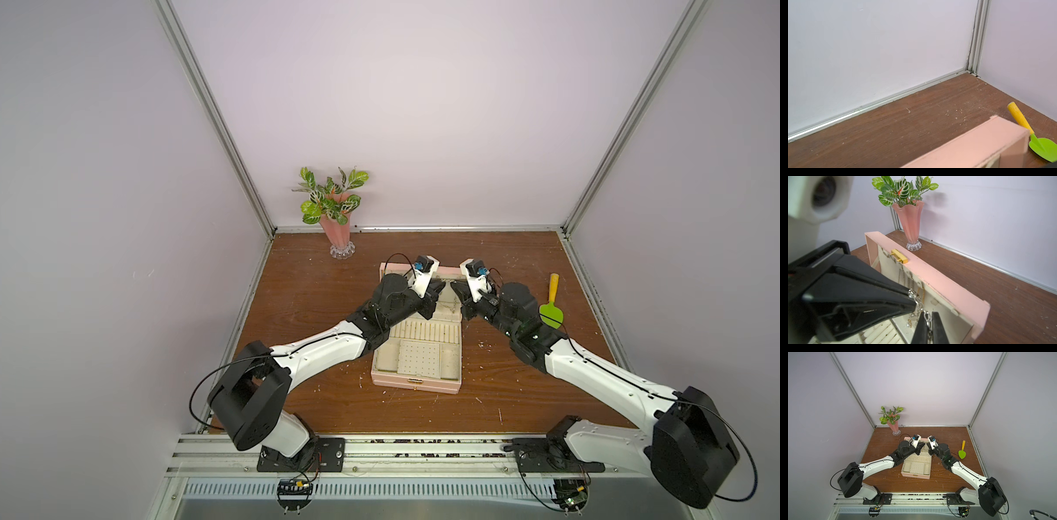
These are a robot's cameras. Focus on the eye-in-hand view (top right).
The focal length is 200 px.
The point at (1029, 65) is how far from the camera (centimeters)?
58.7 centimeters from the camera.
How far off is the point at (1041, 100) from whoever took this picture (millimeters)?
Around 574 millimeters.
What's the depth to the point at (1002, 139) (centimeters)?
Somewhere near 10.8 centimeters.
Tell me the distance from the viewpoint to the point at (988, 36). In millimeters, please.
It's roughly 688 millimeters from the lens.
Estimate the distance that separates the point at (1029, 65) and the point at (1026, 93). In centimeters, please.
It comes to 9.0 centimeters.
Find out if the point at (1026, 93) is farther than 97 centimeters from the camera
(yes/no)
No.
